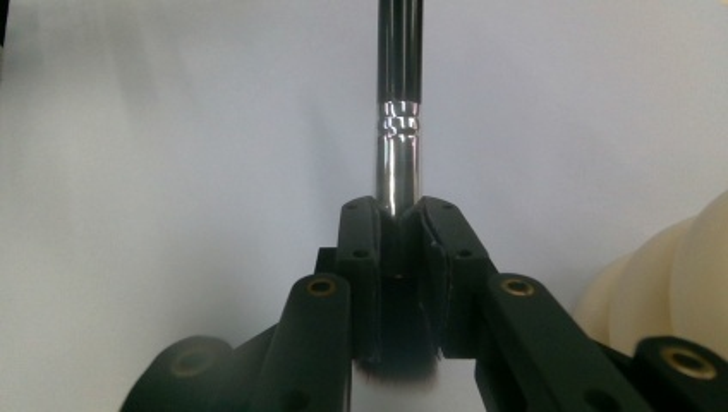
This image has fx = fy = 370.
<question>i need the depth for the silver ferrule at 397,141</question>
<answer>Around 3.3 in</answer>
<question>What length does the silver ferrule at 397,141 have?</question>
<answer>Around 1.0 in</answer>
